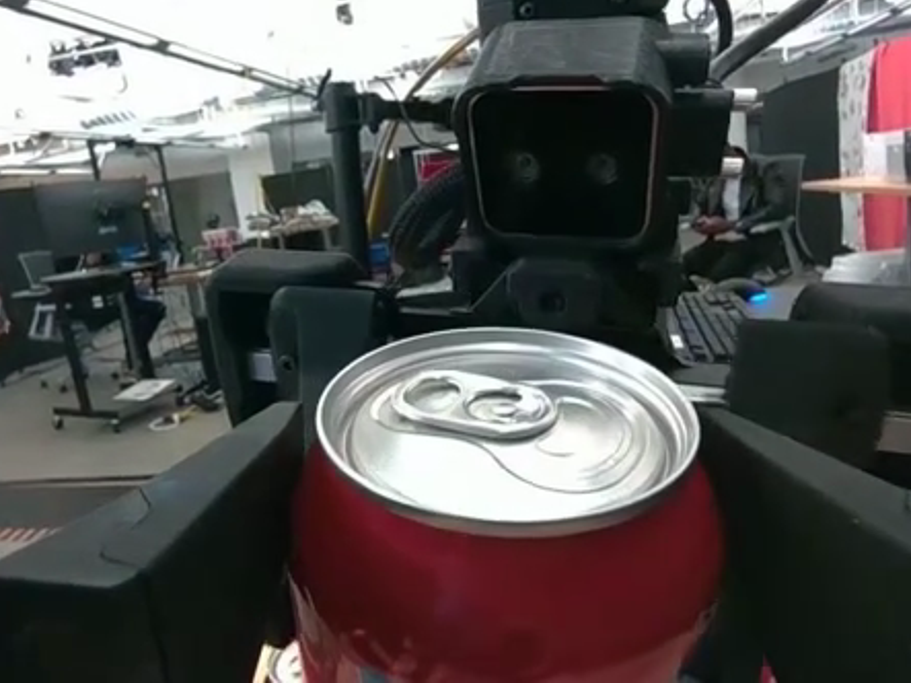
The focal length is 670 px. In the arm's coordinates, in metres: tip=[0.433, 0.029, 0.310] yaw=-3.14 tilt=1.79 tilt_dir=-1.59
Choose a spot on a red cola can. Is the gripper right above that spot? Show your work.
Red cola can: pixel (508, 531)
Spot straight below the gripper: (501, 434)
Error right in the picture ≈ -0.002 m
Error up in the picture ≈ -0.036 m
Picture right, in the arm's axes = (cos(yaw), sin(yaw)) = (cos(-3.14), sin(-3.14)) = (-1.000, -0.002)
Picture up, in the arm's axes = (-sin(yaw), cos(yaw)) = (0.002, -1.000)
Move = error right × picture right + error up × picture up = -0.002 × (-1.000, -0.002) + (-0.036) × (0.002, -1.000) = (0.002, 0.036) m
Target = tip + move = (0.433, 0.029) + (0.002, 0.036) = (0.435, 0.065) m
Length of the move = √(0.002² + 0.036²) = 0.036 m
Lined up (within 0.02 m)? 0.036 ≥ 0.02, so no
